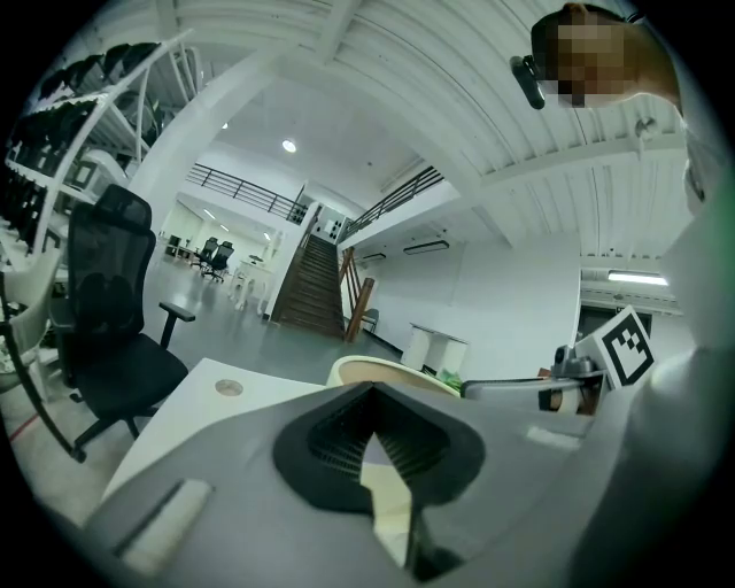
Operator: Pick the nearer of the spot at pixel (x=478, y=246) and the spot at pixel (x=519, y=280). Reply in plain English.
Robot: That would be the spot at pixel (x=519, y=280).
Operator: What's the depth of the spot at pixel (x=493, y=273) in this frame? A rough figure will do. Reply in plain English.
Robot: 2.3 m from the camera.
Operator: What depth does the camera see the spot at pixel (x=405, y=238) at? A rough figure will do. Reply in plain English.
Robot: Its depth is about 3.6 m.
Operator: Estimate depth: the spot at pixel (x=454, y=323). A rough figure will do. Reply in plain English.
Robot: 2.7 m or so.
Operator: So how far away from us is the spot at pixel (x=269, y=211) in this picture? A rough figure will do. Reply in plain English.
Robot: 4.5 m or so.
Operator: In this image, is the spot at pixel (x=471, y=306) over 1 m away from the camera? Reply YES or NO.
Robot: YES
